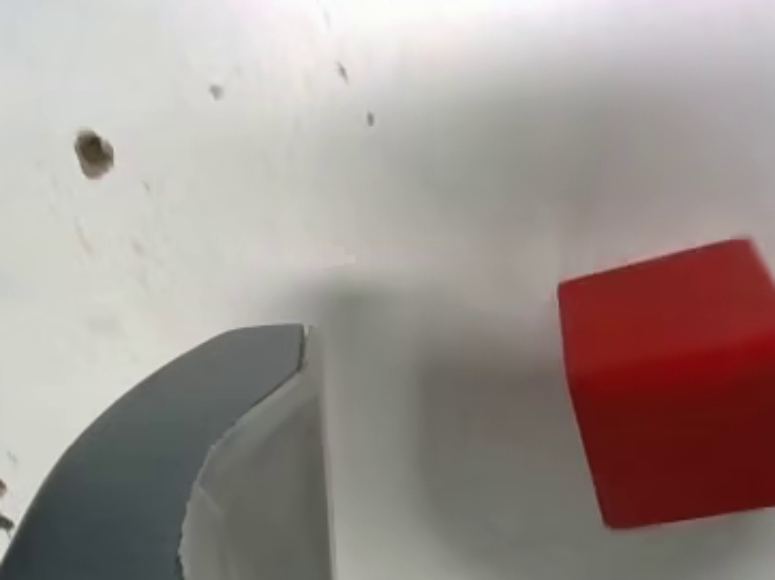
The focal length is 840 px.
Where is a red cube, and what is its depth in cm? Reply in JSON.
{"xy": [688, 382], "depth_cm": 15.2}
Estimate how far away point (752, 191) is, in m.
0.169
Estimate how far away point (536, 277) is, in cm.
18.8
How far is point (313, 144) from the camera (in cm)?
18.1
